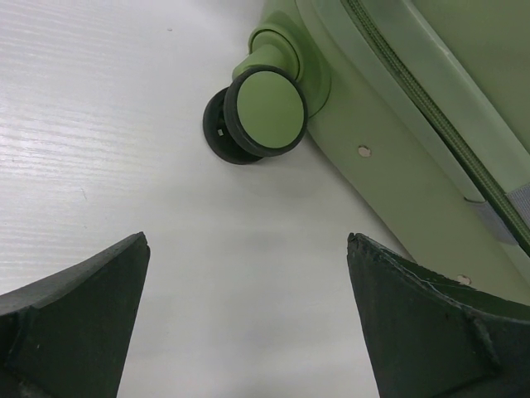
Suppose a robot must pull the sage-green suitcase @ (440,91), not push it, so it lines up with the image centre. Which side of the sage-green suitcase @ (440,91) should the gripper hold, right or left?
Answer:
Left
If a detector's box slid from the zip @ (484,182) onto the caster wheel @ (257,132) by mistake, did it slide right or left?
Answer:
Left
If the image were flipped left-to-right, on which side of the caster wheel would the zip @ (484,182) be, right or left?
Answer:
Left
